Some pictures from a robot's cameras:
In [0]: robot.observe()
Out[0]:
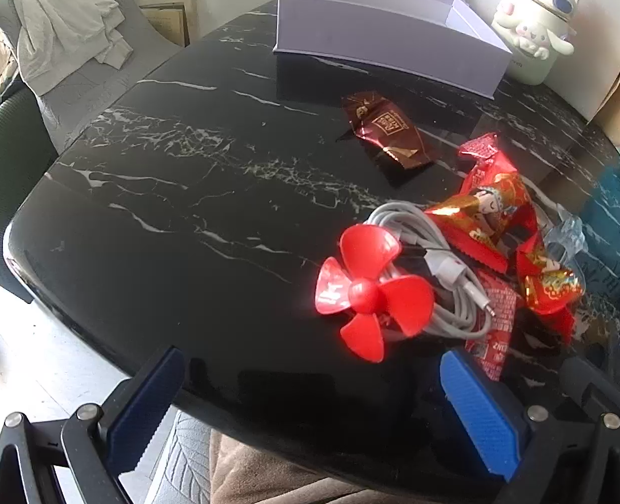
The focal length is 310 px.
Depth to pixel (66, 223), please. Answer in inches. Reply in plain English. From where the picture was taken, pixel (66, 223) is about 5.8 inches away.
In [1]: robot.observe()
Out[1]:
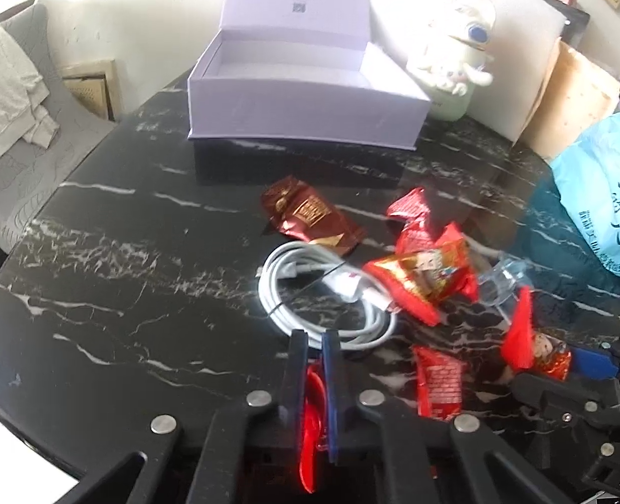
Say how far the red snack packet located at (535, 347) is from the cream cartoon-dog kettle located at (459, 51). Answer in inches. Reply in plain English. The distance from the red snack packet located at (535, 347) to the cream cartoon-dog kettle located at (459, 51) is 12.8 inches.
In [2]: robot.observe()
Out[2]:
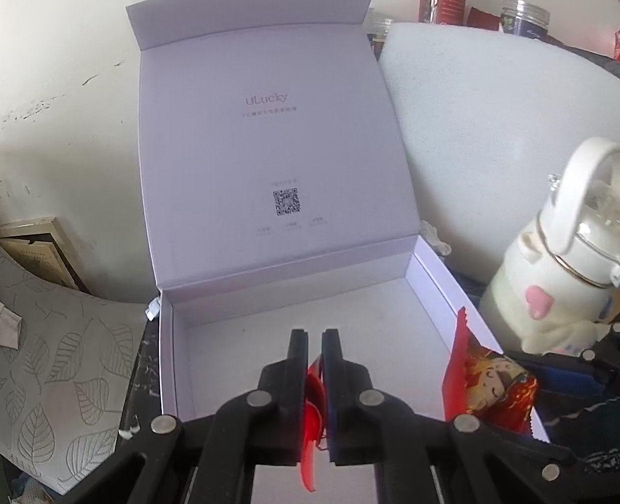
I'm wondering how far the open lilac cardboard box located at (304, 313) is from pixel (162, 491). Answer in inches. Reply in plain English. The straight-line distance between pixel (162, 491) and the open lilac cardboard box located at (304, 313) is 8.9 inches.
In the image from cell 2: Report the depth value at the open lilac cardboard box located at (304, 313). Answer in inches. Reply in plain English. The image puts the open lilac cardboard box located at (304, 313) at a depth of 10.6 inches.
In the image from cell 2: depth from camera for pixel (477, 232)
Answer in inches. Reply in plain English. Pixel (477, 232) is at a depth of 10.2 inches.
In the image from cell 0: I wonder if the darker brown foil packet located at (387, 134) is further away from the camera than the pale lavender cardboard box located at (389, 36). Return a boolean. False
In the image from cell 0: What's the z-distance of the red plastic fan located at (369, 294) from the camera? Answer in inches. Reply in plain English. As far as I can tell, the red plastic fan located at (369, 294) is 4.5 inches from the camera.
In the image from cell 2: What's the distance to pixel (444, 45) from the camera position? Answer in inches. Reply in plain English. Pixel (444, 45) appears at a camera distance of 8.5 inches.
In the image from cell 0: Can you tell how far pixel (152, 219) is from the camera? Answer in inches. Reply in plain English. In camera coordinates, pixel (152, 219) has a depth of 6.0 inches.
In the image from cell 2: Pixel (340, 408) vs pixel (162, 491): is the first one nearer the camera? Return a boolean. False
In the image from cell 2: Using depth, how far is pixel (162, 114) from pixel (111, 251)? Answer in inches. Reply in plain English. Pixel (111, 251) lies at a distance from pixel (162, 114) of about 21.1 inches.
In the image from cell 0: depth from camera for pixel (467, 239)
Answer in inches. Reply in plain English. Pixel (467, 239) sits 5.7 inches from the camera.
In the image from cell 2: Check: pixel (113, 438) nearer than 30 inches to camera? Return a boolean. True
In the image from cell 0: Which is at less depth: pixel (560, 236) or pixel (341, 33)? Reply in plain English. Between pixel (560, 236) and pixel (341, 33), the one more in the foreground is pixel (560, 236).
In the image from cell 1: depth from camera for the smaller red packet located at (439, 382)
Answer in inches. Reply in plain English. The smaller red packet located at (439, 382) lies at roughly 5.5 inches from the camera.
